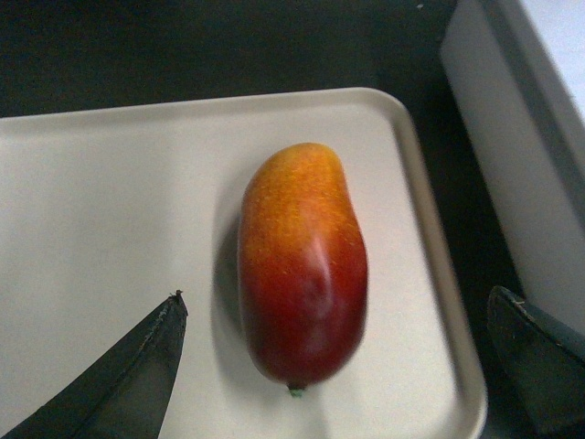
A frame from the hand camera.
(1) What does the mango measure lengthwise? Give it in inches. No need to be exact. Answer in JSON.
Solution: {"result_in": 4}
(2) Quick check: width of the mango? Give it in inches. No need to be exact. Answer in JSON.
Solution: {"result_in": 2}
